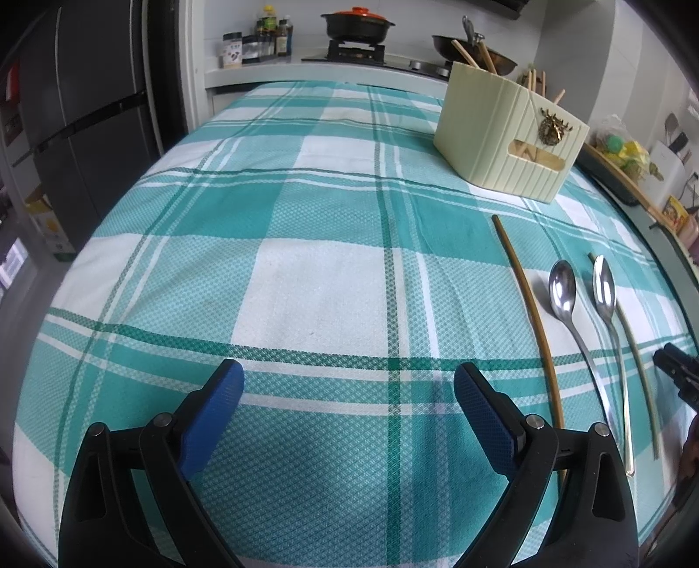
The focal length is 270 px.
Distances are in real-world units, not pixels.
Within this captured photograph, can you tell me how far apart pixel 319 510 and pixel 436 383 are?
78mm

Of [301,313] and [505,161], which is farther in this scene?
[505,161]

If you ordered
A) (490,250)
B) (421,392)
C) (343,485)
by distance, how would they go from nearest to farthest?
(343,485), (421,392), (490,250)

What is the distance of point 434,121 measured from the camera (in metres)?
0.397

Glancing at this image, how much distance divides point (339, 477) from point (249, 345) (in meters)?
0.073

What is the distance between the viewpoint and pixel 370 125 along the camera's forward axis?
329 mm

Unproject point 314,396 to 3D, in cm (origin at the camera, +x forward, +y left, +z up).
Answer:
(11.1, 1.4, -4.7)

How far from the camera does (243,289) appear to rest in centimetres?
14.2

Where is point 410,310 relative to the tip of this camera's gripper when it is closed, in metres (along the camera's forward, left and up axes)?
(0.012, -0.034, 0.023)

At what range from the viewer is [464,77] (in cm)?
20.8

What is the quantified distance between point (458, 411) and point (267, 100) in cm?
54.4

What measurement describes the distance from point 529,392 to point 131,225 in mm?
306

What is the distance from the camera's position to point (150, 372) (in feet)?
0.341

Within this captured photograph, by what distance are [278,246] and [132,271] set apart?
106 millimetres

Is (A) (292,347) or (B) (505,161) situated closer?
(A) (292,347)

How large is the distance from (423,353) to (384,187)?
0.500ft

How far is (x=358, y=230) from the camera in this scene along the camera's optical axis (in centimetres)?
18.0

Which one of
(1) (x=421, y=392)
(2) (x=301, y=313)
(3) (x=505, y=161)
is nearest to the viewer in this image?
(1) (x=421, y=392)

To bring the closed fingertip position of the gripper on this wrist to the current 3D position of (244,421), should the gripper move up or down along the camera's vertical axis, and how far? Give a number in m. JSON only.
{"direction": "down", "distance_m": 0.022}

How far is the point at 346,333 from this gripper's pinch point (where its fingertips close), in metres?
0.013

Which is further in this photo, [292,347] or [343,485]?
[292,347]

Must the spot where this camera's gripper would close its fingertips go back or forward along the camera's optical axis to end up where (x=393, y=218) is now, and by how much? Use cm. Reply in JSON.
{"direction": "forward", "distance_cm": 6.3}

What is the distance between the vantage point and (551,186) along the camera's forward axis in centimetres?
24.4

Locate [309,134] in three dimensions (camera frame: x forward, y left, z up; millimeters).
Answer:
(286, 45, 187)

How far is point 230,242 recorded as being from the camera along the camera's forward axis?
0.162 m

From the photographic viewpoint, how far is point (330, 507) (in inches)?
3.18

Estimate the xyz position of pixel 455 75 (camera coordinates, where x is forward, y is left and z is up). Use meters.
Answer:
(0.223, -0.126, 0.251)
